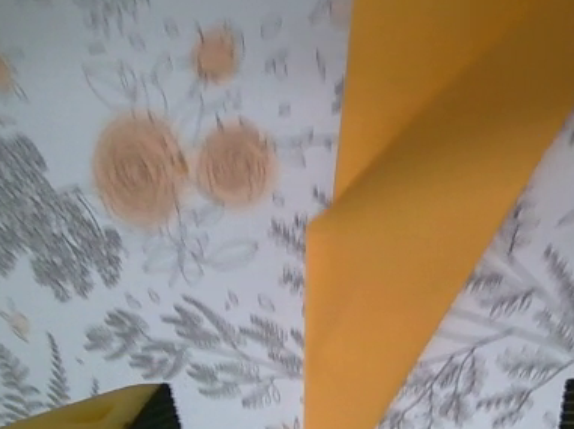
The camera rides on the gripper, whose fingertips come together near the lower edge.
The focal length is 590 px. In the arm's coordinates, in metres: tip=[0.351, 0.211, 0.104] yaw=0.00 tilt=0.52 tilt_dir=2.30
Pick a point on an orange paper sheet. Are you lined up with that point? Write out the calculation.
Orange paper sheet: at (478, 41)
Where the gripper would land: (473, 284)
Gap right in the image: about 0.002 m
Gap up in the image: about 0.072 m
Image right, in the arm's axes = (cos(yaw), sin(yaw)) = (cos(0.00), sin(0.00)) = (1.000, 0.000)
Image up, in the arm's axes = (-sin(yaw), cos(yaw)) = (0.000, 1.000)
Move = gap right * image right + gap up * image up = 0.002 * (1.000, 0.000) + 0.072 * (0.000, 1.000) = (0.002, 0.072) m
Target = tip + move = (0.351, 0.211) + (0.002, 0.072) = (0.353, 0.283) m
Length of the move = sqrt(0.002^2 + 0.072^2) = 0.072 m
Lined up (within 0.02 m)? 0.072 >= 0.02, so no
